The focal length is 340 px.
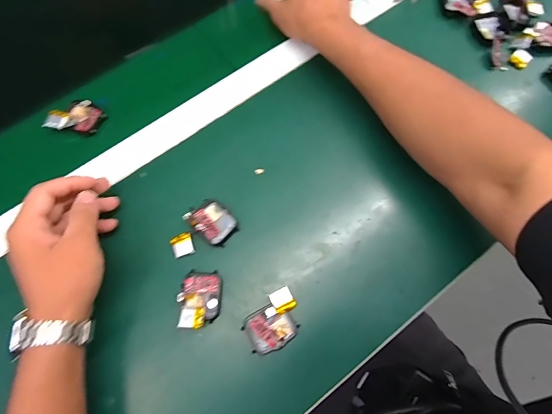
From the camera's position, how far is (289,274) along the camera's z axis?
34.1 cm

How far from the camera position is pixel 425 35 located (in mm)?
443

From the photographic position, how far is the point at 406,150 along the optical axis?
351 mm

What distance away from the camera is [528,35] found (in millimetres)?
418

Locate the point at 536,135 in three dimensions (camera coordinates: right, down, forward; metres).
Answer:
(0.210, -0.058, 0.275)

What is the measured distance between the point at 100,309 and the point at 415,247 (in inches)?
12.31

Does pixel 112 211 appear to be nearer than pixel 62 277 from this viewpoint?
No

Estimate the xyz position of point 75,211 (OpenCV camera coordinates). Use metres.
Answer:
(-0.174, 0.004, 0.296)

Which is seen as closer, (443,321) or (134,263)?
(134,263)

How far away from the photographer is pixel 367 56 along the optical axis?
0.348 meters

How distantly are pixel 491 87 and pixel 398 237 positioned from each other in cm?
23.2

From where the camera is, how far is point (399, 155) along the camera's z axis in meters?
0.360

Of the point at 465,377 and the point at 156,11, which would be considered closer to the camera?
the point at 465,377

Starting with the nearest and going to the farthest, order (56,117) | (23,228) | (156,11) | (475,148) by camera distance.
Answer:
(23,228) → (475,148) → (56,117) → (156,11)

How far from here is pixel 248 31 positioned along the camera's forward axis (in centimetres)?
42.3

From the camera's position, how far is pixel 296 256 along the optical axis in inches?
13.69

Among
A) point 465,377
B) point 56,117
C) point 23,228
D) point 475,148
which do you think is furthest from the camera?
point 465,377

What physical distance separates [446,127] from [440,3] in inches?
9.53

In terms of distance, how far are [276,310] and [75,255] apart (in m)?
0.179

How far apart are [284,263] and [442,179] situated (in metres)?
0.174

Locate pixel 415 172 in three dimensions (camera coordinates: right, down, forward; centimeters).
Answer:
(14.4, -3.5, 35.3)

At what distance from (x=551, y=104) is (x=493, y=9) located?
5.60 inches

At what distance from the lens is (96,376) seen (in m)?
0.304
